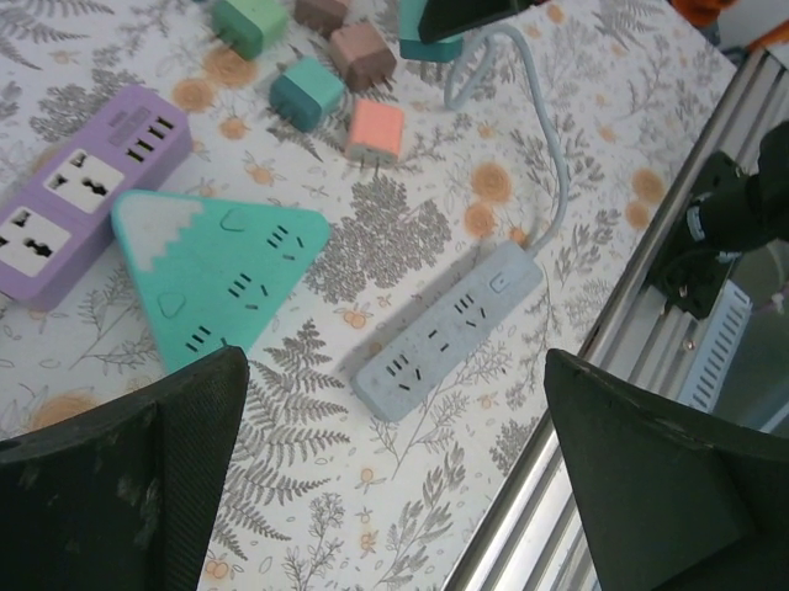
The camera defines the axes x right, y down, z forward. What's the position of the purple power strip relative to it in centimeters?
[-20.1, -4.0, 28.8]
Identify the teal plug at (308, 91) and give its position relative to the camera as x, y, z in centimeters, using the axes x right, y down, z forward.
[-6.2, -15.7, 36.9]
